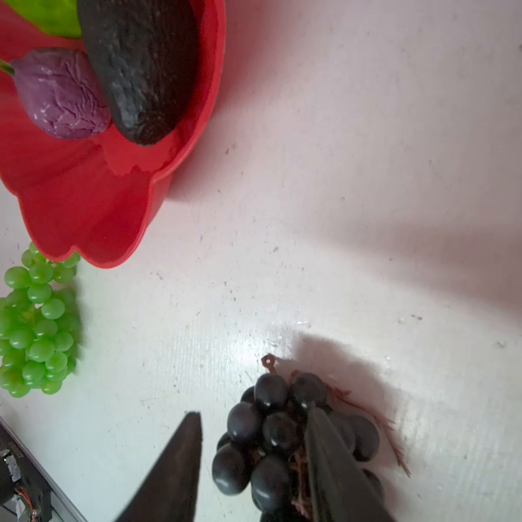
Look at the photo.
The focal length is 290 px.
Which side of the black avocado do I put my fingers on to slide it closer to the gripper, left or right, in the camera view?
Left.

If you push the black avocado sideways from its right side, as seen from the camera, does it move toward the gripper or away from the gripper?
Away from the gripper.

